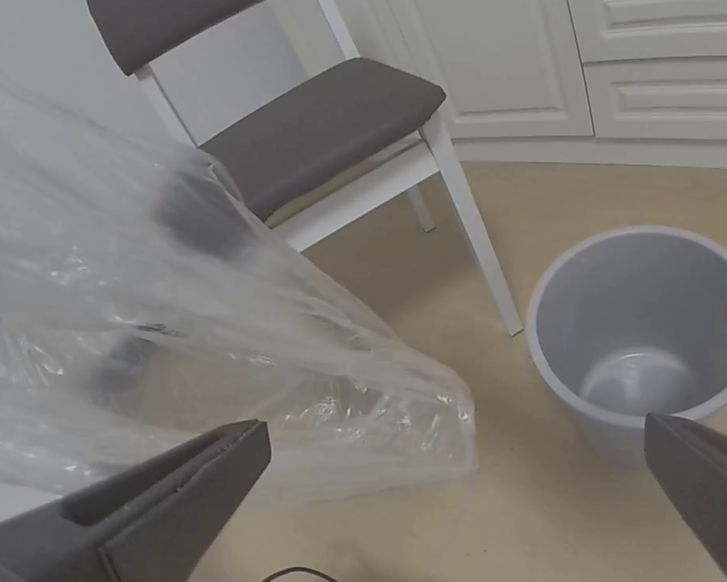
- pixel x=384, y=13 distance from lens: 80.2 cm.
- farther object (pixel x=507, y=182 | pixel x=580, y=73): Pixel x=507, y=182.
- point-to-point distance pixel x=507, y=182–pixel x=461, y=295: 34.6 cm.
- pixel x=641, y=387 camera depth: 49.3 cm.
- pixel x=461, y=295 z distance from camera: 77.4 cm.
